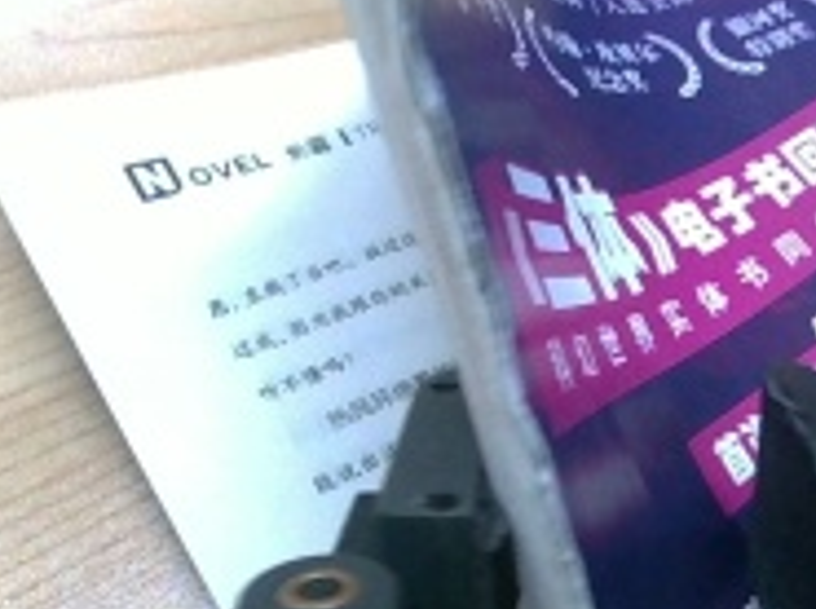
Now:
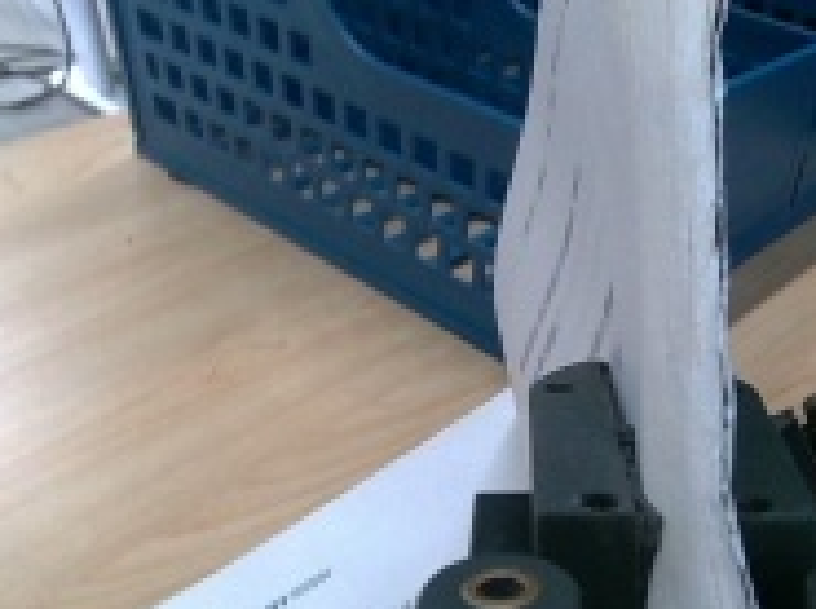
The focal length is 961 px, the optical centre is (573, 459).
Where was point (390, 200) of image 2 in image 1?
out of view
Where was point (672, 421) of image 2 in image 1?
moved
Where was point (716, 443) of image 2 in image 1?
moved
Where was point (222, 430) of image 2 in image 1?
out of view
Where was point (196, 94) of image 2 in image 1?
out of view
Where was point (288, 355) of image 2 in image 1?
out of view
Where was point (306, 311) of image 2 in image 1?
out of view
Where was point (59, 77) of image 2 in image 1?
out of view
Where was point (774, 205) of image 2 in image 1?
out of view
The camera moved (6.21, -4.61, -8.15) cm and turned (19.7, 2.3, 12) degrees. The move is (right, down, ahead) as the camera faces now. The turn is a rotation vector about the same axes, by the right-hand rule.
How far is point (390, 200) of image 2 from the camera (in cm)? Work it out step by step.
Match in image 1: out of view, so can't triangulate
Estimated depth: about 34.8 cm
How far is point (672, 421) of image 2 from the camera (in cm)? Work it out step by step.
Match in image 1: it moved, so can't triangulate
Estimated depth: about 8.5 cm
